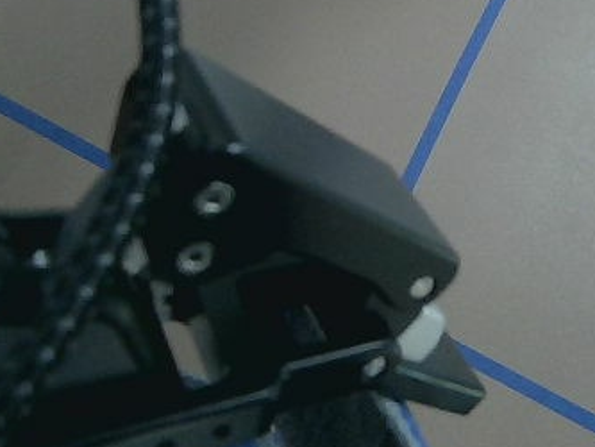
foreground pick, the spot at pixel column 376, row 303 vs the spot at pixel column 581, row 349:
The spot at pixel column 376, row 303.
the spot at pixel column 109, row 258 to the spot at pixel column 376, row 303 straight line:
5.4 cm.
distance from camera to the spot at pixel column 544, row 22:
56.2 cm.
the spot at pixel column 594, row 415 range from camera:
50.6 cm.
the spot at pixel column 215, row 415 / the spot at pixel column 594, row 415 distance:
42.7 cm.
